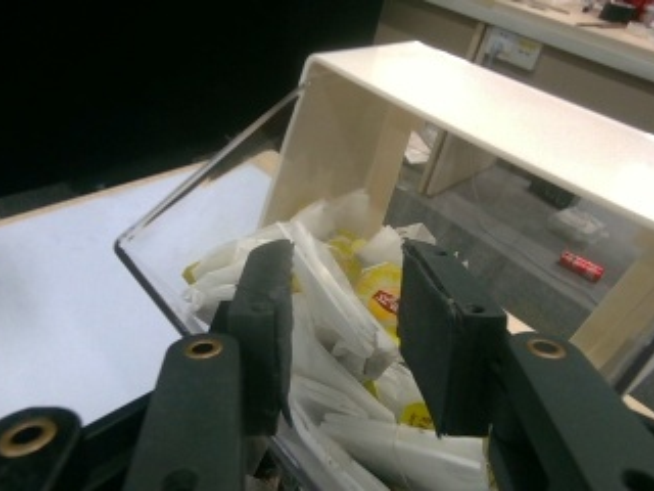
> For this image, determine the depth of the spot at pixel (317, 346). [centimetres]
Depth: 12.8 cm.
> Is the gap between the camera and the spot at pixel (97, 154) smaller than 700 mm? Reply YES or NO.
NO
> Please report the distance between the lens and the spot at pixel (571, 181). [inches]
4.6 in, roughly.
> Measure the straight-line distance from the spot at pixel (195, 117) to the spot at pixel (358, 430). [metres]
1.442 m
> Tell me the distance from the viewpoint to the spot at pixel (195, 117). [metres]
Somewhere near 1.410 m.
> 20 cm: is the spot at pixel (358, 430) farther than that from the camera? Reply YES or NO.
NO
